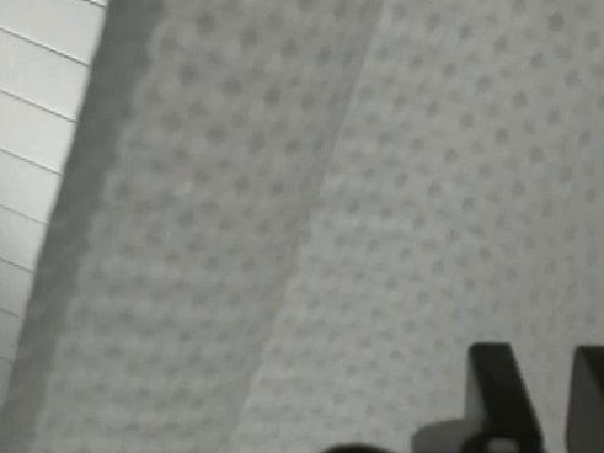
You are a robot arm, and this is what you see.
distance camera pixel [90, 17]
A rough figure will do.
~1.13 m

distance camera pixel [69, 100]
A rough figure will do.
~1.17 m

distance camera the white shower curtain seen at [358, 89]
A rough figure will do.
~0.19 m

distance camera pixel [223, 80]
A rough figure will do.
~0.16 m

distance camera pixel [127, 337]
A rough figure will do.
~0.18 m

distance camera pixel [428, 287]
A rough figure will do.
~0.22 m

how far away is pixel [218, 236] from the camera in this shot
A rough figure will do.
~0.18 m

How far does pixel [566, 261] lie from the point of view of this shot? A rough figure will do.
~0.21 m

